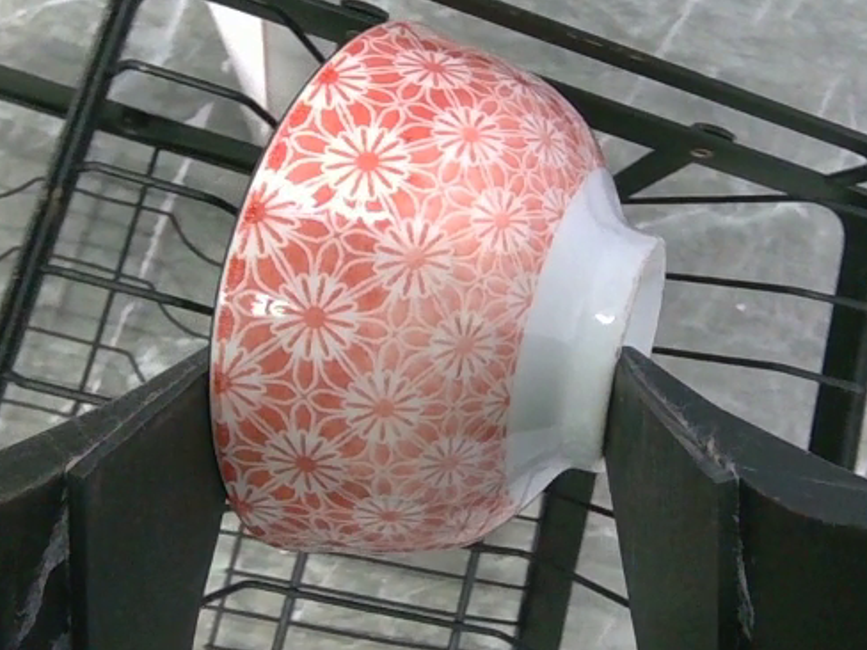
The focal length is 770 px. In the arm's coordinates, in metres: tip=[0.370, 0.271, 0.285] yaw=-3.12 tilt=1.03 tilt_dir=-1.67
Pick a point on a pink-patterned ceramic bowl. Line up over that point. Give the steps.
Pink-patterned ceramic bowl: pixel (441, 285)
Going straight down, the gripper lands at: (423, 359)
Offset right in the picture: about -0.002 m
Offset up in the picture: about 0.011 m
Picture right, in the arm's axes = (cos(yaw), sin(yaw)) = (cos(-3.12), sin(-3.12)) = (-1.000, -0.022)
Picture up, in the arm's axes = (-sin(yaw), cos(yaw)) = (0.022, -1.000)
Move = offset right * picture right + offset up * picture up = -0.002 * (-1.000, -0.022) + 0.011 * (0.022, -1.000) = (0.002, -0.011) m
Goal = tip + move = (0.370, 0.271) + (0.002, -0.011) = (0.372, 0.260) m
Distance to move = sqrt(0.002^2 + (-0.011)^2) = 0.011 m
Already lined up (within 0.02 m)? 0.011 < 0.02, so yes
